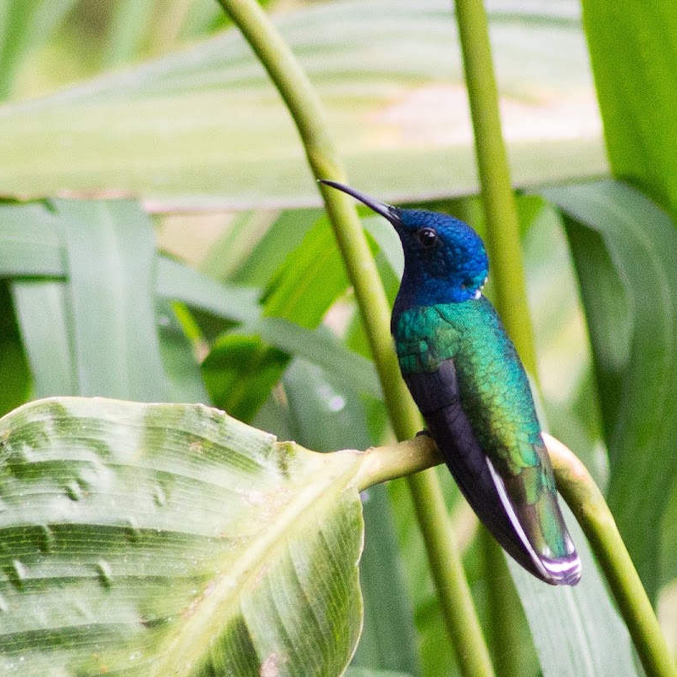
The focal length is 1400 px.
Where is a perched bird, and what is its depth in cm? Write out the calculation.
Location: (474, 388)
Endpoints: (401, 208), (553, 584)
Size in pixels = sqrt((553 - 401)^2 + (584 - 208)^2) = 406 px
Real size ≈ 8.8 cm
Distance from the camera = focal length * real size / size in pixels = 1400 * 8.8 / 406 = 30.3 cm
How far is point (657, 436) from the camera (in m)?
0.370
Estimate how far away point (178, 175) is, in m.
0.438
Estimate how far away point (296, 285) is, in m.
0.435
